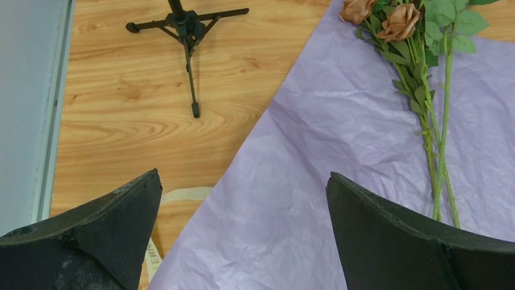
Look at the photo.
Operator: Which way should the camera pan to bring the leafy peach rose branch at (421, 27) to the centre of the view, right or left?
Robot: right
Operator: Is the leafy peach rose branch at (421, 27) lost if only the left half of the frame is kept?
Robot: yes
